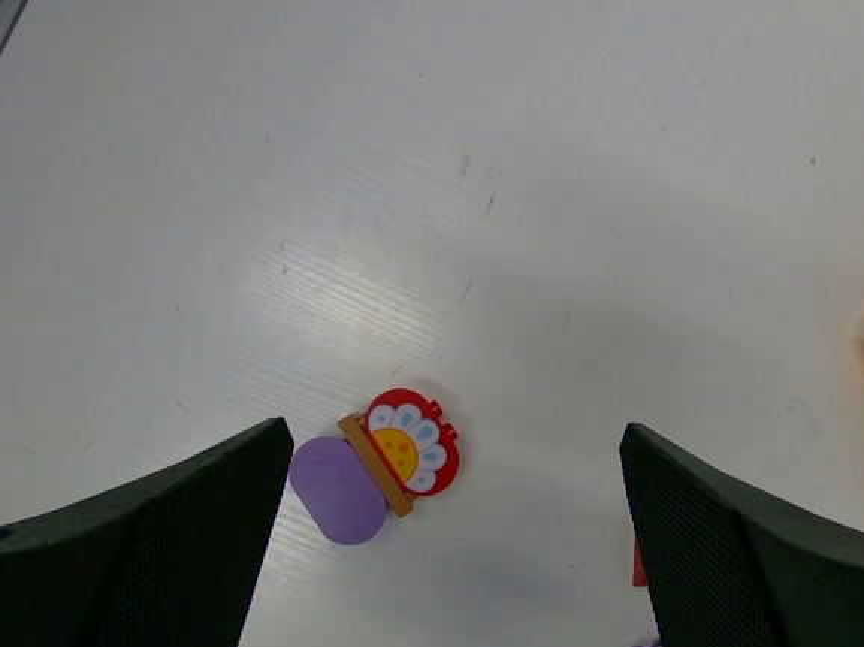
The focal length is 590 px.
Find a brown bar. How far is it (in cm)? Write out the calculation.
Location: (350, 426)
Opposite edges: (347, 417), (404, 514)
Size in the image = sqrt((404 - 347)^2 + (514 - 417)^2) = 113 px
Real size: about 6.2 cm
Distance from the camera = focal length * real size / size in the image = 590 * 6.2 / 113 = 32.4 cm
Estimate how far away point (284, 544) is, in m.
0.345
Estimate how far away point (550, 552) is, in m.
0.362
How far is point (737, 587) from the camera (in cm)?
8.4
